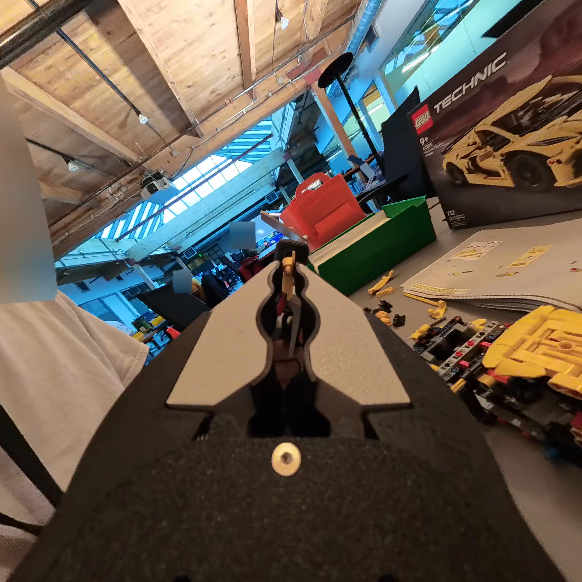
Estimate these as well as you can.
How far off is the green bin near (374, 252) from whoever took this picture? roughly 54.4 cm
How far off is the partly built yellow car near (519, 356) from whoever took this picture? roughly 15.6 cm
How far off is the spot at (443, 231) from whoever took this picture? roughly 57.8 cm
